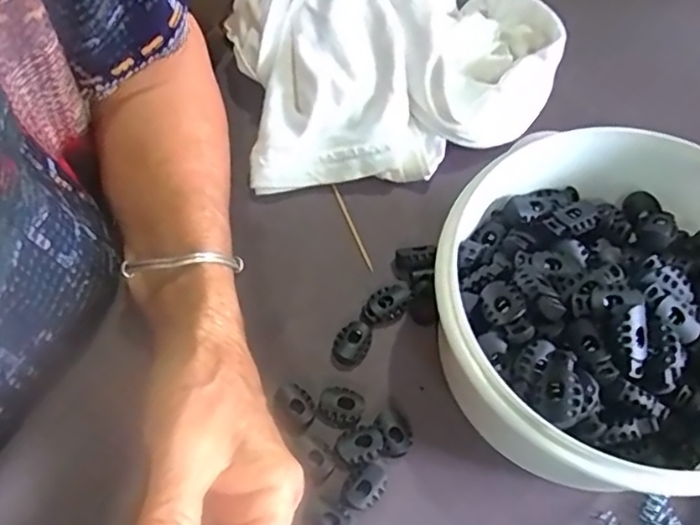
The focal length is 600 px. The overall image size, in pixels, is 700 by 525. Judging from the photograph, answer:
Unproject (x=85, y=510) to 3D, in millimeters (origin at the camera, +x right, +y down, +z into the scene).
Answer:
(-122, 115, 265)

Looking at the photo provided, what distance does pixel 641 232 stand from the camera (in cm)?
28.6

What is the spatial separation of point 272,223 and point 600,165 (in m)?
0.177

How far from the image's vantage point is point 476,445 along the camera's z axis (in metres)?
0.283

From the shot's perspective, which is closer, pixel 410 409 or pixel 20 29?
pixel 20 29

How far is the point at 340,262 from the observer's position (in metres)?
0.340

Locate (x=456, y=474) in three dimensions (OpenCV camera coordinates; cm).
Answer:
(5.1, 10.1, 27.5)

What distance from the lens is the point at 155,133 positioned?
1.013 feet

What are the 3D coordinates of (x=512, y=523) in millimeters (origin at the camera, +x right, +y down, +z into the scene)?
(74, 119, 261)

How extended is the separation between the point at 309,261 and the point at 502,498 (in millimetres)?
162

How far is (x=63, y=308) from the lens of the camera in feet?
0.896

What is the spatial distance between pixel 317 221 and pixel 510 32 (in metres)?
0.171

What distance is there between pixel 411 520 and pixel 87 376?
0.551 feet

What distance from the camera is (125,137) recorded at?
319mm

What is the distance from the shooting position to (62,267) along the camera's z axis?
10.60 inches

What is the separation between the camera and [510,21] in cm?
39.9

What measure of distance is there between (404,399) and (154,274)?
0.135m

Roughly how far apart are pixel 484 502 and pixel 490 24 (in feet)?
0.915

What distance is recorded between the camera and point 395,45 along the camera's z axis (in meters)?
0.346
